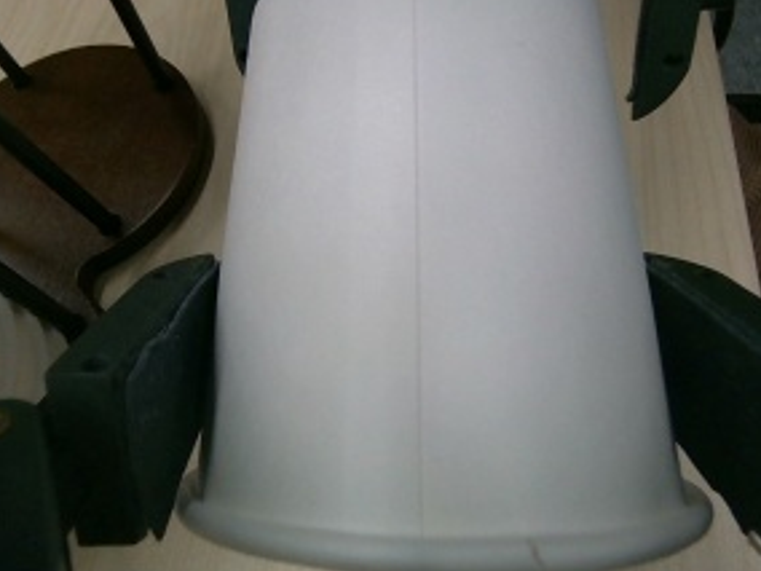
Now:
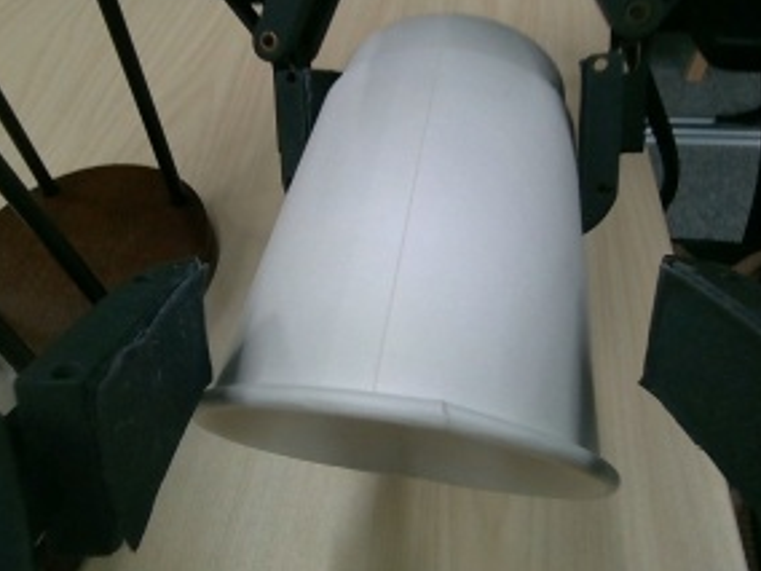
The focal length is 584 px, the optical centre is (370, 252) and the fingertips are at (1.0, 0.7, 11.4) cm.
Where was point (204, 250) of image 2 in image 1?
[198, 142]
